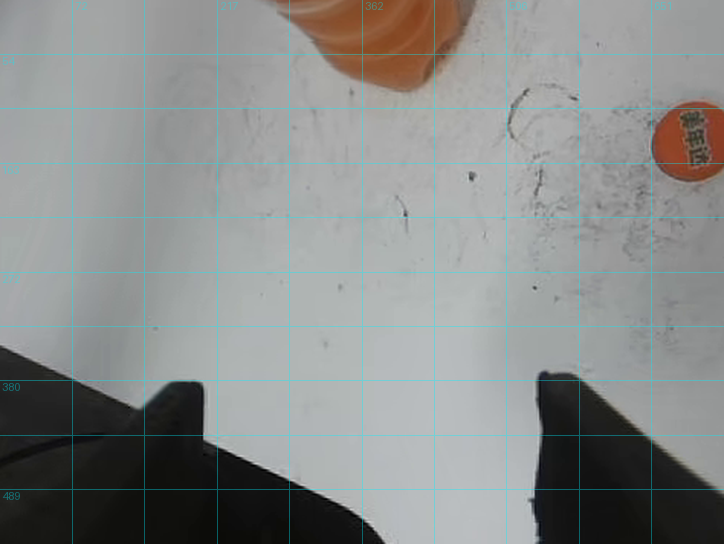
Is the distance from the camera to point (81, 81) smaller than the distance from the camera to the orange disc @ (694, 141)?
No.
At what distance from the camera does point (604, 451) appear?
9.2 centimetres.
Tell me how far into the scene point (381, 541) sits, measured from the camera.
33.6 centimetres.
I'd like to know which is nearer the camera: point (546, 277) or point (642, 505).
Point (642, 505).
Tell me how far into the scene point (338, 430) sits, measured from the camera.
34.2 centimetres.
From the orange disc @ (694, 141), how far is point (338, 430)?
19.2 centimetres.
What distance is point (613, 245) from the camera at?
30.5 centimetres.
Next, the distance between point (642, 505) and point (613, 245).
23.8 centimetres.
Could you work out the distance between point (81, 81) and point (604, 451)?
37.0 centimetres.
